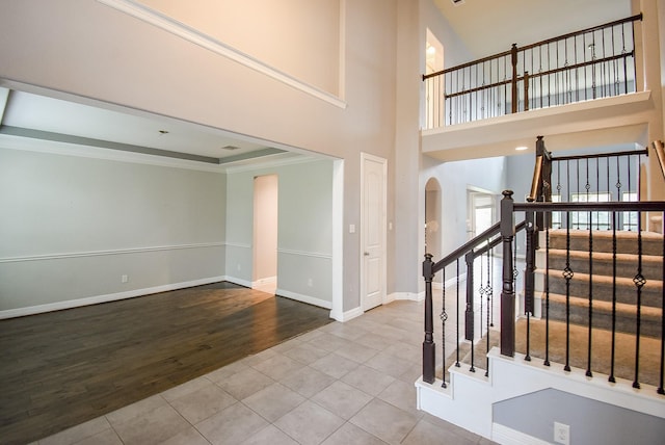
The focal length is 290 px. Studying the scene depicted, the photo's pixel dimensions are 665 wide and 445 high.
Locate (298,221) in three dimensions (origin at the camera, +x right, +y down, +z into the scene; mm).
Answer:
(-608, -9, 5281)

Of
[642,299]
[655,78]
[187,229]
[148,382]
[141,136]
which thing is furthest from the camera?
[187,229]

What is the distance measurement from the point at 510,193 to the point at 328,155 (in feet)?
7.95

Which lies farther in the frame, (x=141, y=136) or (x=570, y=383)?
(x=141, y=136)

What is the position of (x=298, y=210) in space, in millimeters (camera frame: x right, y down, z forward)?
(-607, -215, 5277)

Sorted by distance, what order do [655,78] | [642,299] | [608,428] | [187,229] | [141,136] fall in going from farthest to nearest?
[187,229] > [141,136] > [655,78] > [642,299] > [608,428]

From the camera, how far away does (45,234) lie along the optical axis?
14.9 feet

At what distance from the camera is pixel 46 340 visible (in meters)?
3.54

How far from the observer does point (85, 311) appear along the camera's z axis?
4605 mm

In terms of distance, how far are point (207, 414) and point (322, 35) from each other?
4316 mm

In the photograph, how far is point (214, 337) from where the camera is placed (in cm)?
365

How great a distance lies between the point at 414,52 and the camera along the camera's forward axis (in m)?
5.17

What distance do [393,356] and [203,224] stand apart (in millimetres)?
5000

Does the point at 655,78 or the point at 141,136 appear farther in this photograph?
the point at 141,136

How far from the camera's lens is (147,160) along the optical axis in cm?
550

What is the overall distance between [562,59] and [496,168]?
3.23 metres

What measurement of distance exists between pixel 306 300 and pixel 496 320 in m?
2.91

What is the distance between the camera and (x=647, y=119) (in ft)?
11.6

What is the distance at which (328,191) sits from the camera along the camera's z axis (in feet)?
15.9

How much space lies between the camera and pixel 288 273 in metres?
5.43

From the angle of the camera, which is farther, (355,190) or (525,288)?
(355,190)

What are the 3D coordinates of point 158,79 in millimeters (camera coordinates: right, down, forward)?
(-1348, -1107, 2273)

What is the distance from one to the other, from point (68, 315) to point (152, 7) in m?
4.54
